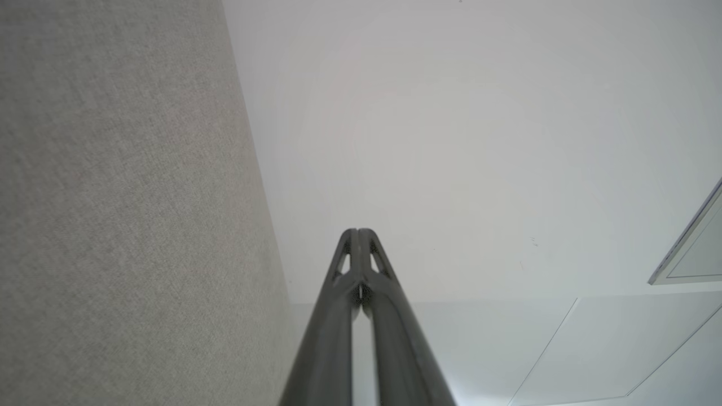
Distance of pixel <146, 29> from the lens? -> 19.1 centimeters
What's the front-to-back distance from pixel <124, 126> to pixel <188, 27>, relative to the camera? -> 6.9 centimeters
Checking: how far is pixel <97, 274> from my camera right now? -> 14.9 centimeters
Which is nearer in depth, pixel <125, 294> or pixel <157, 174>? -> pixel <125, 294>
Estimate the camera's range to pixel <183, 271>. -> 22.1 centimeters
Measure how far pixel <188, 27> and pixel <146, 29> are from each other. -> 5.7 centimeters
